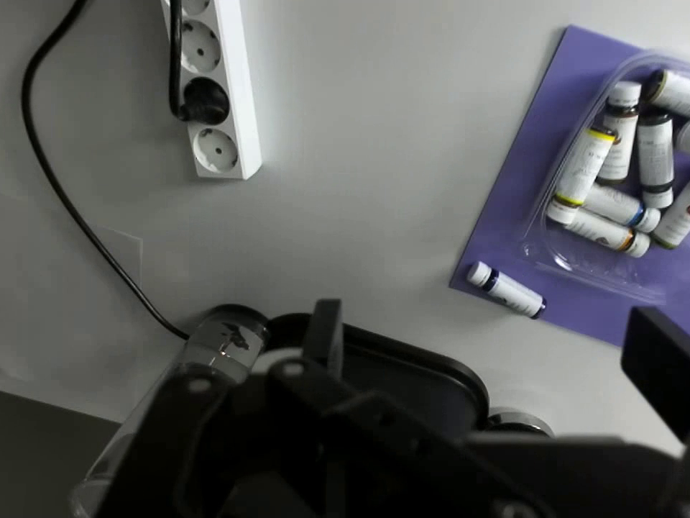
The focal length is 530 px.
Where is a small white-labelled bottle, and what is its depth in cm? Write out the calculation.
Position in the image: (507, 292)
Endpoints: (469, 270), (542, 312)
Apparent span = √((542 - 469)² + (312 - 270)²) = 84 px
Physical span ≈ 8.1 cm
Depth = focal length · physical span / apparent span = 530 · 8.1 / 84 = 51.1 cm
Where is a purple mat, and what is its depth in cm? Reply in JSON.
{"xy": [499, 223], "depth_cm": 48.3}
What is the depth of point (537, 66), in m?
0.412
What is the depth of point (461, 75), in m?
0.426
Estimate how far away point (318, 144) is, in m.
0.479
